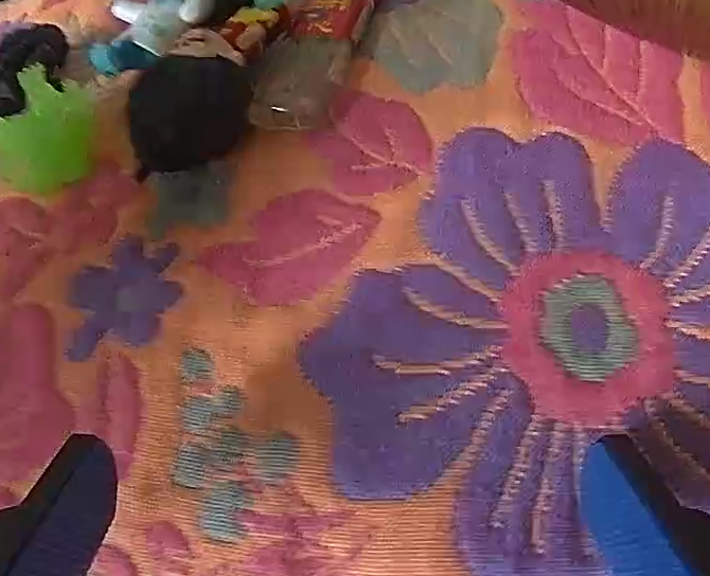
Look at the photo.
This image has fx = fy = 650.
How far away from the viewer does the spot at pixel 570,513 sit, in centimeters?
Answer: 11.3 centimeters
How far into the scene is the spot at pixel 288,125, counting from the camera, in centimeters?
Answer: 17.5 centimeters
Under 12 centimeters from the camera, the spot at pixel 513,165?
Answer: no
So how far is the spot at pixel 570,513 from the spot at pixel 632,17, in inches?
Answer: 4.5 inches
